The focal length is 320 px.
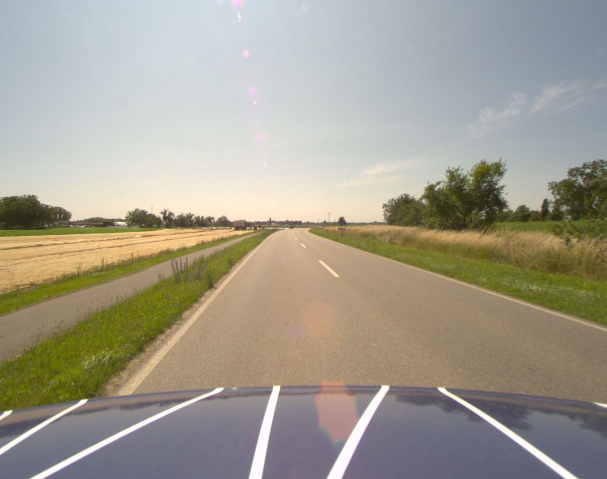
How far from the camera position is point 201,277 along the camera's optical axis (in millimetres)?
8725

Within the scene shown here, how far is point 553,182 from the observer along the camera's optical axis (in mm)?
80010

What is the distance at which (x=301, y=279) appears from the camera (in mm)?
9469

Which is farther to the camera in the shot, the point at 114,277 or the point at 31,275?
the point at 31,275

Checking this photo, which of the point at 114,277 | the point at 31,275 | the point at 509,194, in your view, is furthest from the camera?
the point at 509,194

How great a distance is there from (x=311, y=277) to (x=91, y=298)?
653 cm

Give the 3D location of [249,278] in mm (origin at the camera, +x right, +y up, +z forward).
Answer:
(-1714, -1179, 9824)

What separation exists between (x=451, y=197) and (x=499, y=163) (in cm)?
392

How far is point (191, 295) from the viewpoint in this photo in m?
6.90

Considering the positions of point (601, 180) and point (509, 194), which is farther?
point (601, 180)

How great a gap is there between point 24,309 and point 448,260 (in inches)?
577

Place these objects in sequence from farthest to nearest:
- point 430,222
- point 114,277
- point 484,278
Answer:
point 430,222
point 114,277
point 484,278

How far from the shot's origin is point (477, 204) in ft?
78.6

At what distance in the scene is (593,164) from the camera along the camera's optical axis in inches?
2901

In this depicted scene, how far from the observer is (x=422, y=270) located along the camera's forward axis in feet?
38.5

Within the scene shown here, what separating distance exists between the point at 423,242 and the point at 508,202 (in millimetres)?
7972

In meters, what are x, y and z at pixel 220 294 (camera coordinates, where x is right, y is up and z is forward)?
(-2.01, -1.32, 7.58)

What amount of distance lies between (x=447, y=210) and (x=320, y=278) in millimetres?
18592

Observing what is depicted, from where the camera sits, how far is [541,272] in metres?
11.0

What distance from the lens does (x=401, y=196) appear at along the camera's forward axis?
236 feet

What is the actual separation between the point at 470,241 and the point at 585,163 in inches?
3171

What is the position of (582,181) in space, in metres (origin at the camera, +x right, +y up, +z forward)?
(58.27, 12.33, 72.71)

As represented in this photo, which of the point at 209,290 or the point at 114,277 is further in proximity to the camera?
the point at 114,277
